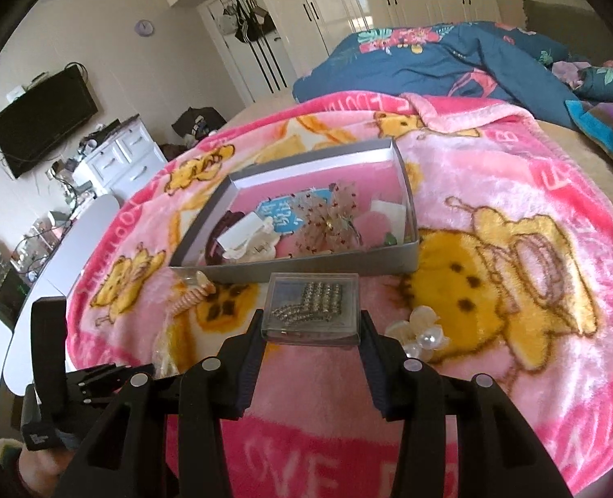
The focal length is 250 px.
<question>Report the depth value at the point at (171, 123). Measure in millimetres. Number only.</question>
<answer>1894</answer>
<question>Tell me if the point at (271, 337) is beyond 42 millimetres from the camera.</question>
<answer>yep</answer>
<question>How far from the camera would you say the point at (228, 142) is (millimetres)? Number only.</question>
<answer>652</answer>
